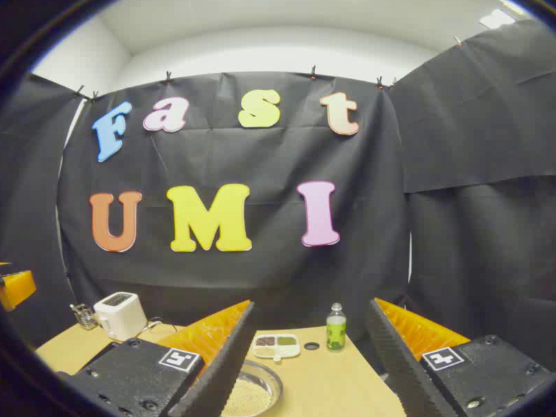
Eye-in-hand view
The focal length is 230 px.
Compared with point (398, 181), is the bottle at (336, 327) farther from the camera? no
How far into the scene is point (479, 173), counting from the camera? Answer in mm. 529 mm
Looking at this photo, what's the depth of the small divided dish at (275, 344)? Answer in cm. 64.4 cm
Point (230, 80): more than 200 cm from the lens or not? no
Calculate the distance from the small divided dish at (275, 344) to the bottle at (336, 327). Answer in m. 0.240 m
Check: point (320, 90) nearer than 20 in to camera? no
